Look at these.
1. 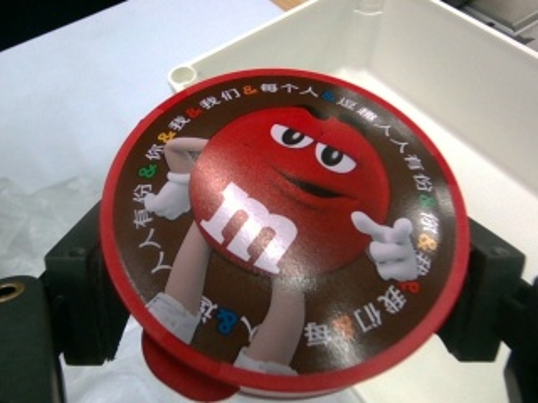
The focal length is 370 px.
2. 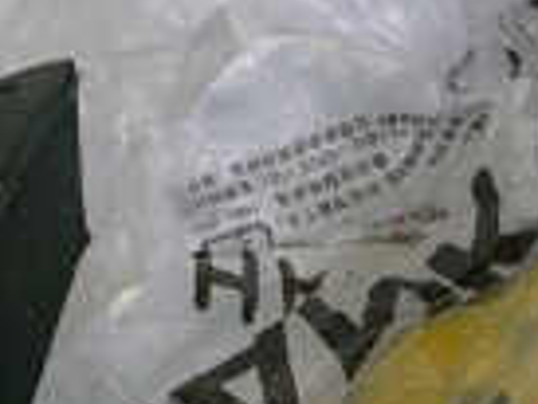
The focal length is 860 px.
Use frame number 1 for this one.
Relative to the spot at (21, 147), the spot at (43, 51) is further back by 7.2 centimeters.
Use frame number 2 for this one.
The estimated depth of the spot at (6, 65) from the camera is 18.8 centimeters.
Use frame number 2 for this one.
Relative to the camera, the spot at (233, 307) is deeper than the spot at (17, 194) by 8.7 centimeters.
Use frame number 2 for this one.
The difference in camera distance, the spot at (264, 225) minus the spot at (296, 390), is 3.6 centimeters.
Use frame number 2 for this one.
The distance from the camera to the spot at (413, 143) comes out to 21.1 centimeters.
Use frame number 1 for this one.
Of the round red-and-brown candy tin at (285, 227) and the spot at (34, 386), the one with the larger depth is the round red-and-brown candy tin at (285, 227).
